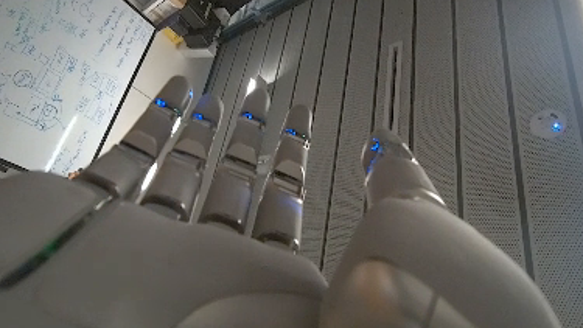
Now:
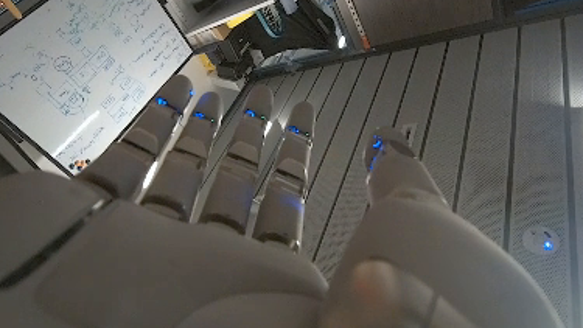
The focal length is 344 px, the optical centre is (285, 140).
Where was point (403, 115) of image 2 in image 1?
[386, 36]
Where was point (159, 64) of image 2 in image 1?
[124, 51]
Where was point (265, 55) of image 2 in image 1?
[230, 11]
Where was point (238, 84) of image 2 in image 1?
[211, 50]
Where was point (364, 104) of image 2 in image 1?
[344, 35]
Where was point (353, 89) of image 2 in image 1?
[330, 22]
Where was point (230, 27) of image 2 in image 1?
out of view
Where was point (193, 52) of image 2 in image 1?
[156, 28]
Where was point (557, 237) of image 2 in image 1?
[564, 116]
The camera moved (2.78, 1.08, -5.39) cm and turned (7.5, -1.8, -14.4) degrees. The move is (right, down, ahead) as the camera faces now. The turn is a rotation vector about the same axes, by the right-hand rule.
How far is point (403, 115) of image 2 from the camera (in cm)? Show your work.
Same point in image 1: (386, 36)
Lens distortion: small, but non-square pixels can throw off triangulation
Estimated depth ≈ 212.6 cm
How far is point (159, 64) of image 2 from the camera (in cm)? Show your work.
Same point in image 1: (124, 51)
Lens distortion: small, but non-square pixels can throw off triangulation
Estimated depth ≈ 240.0 cm
